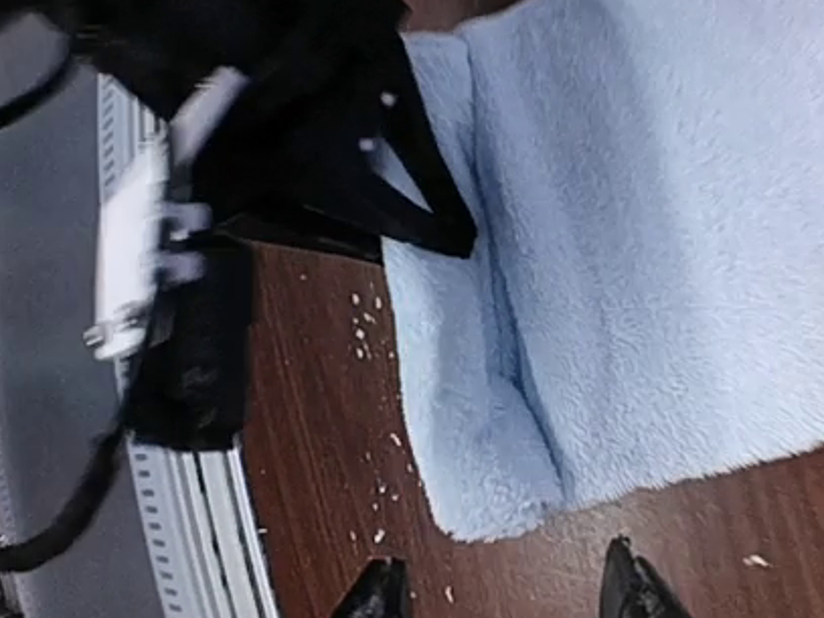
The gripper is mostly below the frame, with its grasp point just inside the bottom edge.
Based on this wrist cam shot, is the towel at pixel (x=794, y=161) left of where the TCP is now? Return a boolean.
false
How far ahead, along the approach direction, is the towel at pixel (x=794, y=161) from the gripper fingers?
Still 5.0 in.
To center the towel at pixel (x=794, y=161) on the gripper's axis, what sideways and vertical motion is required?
You'd move 3.6 in right and 1.0 in up.
